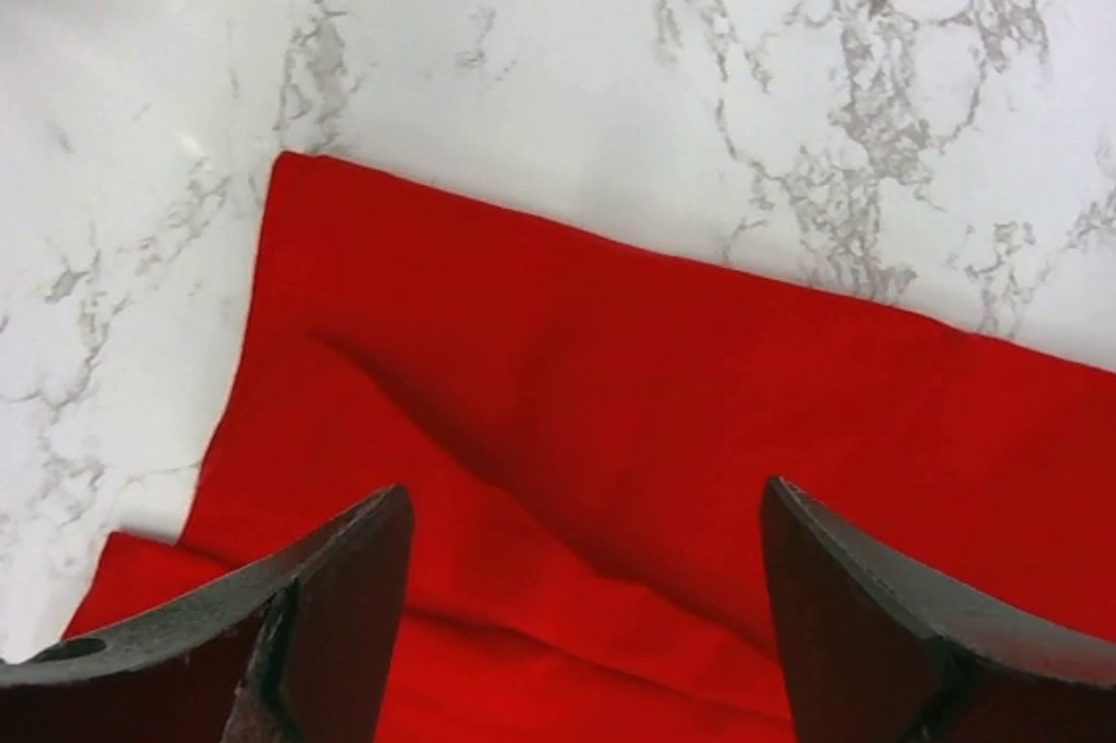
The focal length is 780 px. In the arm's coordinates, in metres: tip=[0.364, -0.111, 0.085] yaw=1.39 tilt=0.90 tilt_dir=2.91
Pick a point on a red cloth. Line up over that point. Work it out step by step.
Red cloth: at (582, 401)
Going straight down, the gripper lands at: (571, 479)
Gap right in the image ≈ 0.004 m
Gap up in the image ≈ 0.022 m
Image right, in the arm's axes = (cos(yaw), sin(yaw)) = (cos(1.39), sin(1.39)) = (0.180, 0.984)
Image up, in the arm's axes = (-sin(yaw), cos(yaw)) = (-0.984, 0.180)
Move = gap right · image right + gap up · image up = 0.004 · (0.180, 0.984) + 0.022 · (-0.984, 0.180) = (-0.021, 0.008) m
Target = tip + move = (0.364, -0.111) + (-0.021, 0.008) = (0.343, -0.103) m
Length of the move = √((-0.021)² + 0.008²) = 0.022 m
Already lined up (within 0.02 m)? 0.022 ≥ 0.02, so no
